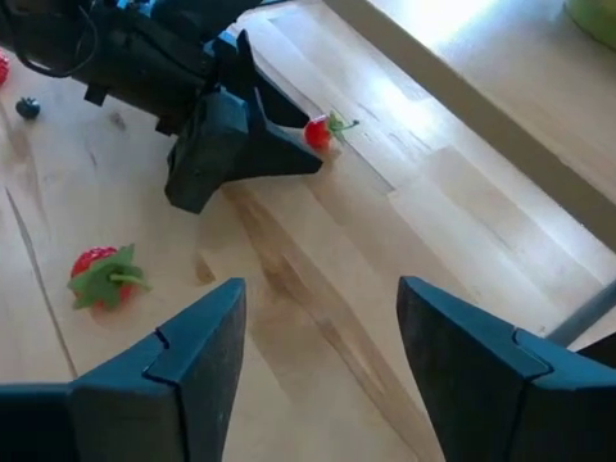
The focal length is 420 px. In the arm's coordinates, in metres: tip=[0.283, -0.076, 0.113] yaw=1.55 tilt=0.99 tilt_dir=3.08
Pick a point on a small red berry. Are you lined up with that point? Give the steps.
Small red berry: at (320, 131)
Spot straight below the gripper: (294, 412)
Offset right in the picture ≈ 0.019 m
Offset up in the picture ≈ 0.194 m
Picture right, in the arm's axes = (cos(yaw), sin(yaw)) = (cos(1.55), sin(1.55)) = (0.021, 1.000)
Picture up, in the arm's axes = (-sin(yaw), cos(yaw)) = (-1.000, 0.021)
Move = offset right × picture right + offset up × picture up = 0.019 × (0.021, 1.000) + 0.194 × (-1.000, 0.021) = (-0.194, 0.023) m
Target = tip + move = (0.283, -0.076) + (-0.194, 0.023) = (0.089, -0.053) m
Distance to move = √((-0.194)² + 0.023²) = 0.195 m
Lined up (within 0.02 m)? 0.195 ≥ 0.02, so no
